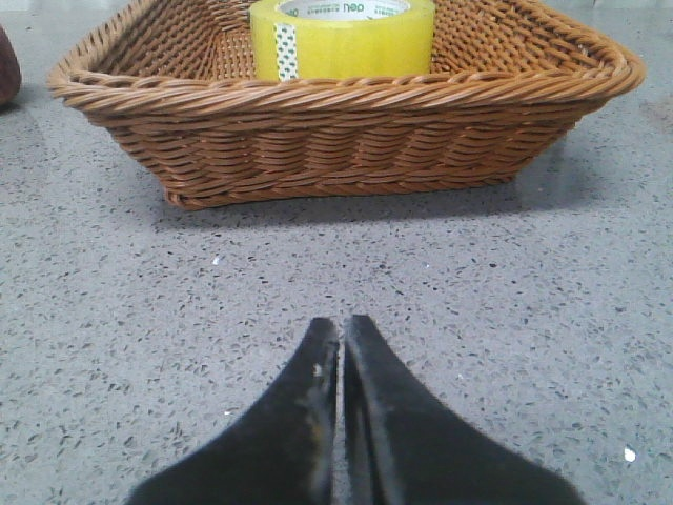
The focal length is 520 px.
What distance is the point at (395, 176) from the camera at? Roughly is fine.
Looks like 24 centimeters.
is the point at (360, 487) further away than 5 centimeters from cam
(yes/no)
Yes
Need depth of the point at (150, 32) from the camera. Roughly is fine.
Its depth is about 31 centimeters.
What depth does the camera see the point at (220, 358) at? Roughly is fine.
The camera is 17 centimeters from the point at (220, 358).
Given 60 centimeters, is the point at (298, 161) nearer the camera than that? (yes/no)
Yes
From this vantage point, how far off is the point at (248, 179)? Roughly is fine.
Depth: 23 centimeters.
is the point at (239, 426) closer than 3.3 centimeters to the camera
(yes/no)
No
